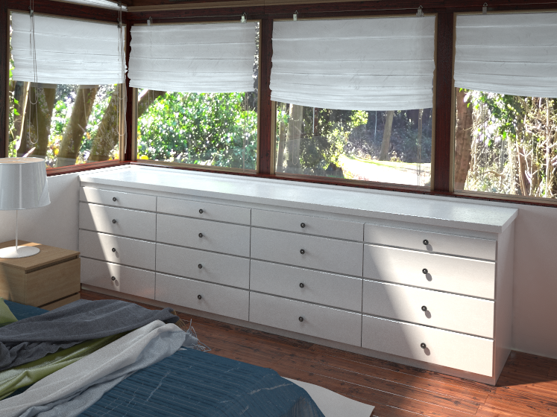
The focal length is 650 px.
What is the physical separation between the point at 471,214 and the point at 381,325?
84 centimetres

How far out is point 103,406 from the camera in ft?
9.19

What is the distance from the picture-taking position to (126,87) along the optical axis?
5.52 metres

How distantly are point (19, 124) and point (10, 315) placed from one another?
1.62 metres

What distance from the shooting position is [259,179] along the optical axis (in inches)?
194

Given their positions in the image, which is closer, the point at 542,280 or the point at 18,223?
the point at 542,280

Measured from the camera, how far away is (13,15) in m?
4.37

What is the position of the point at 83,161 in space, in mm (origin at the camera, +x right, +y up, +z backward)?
(-1568, 378, -5209)

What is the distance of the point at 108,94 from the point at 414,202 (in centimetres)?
271

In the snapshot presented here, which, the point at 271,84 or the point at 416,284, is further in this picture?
the point at 271,84

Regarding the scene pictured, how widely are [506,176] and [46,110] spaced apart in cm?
329

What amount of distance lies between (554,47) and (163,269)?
9.74 feet

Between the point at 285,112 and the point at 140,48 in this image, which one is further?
the point at 140,48

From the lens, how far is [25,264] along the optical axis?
156 inches

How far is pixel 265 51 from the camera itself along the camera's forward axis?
4.86 meters

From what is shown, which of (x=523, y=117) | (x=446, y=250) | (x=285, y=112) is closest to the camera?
(x=446, y=250)

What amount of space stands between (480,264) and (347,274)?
79 cm

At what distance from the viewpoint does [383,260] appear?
154 inches

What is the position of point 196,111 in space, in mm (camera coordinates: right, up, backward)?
(-670, 789, -5254)

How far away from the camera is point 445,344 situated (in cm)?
383

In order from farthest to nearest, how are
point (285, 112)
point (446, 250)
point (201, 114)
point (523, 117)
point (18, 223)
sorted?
point (201, 114) > point (285, 112) > point (18, 223) > point (523, 117) > point (446, 250)

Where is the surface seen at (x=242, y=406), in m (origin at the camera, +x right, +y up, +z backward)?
(-0.15, -0.81, -2.89)

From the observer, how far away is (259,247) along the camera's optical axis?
4.32m
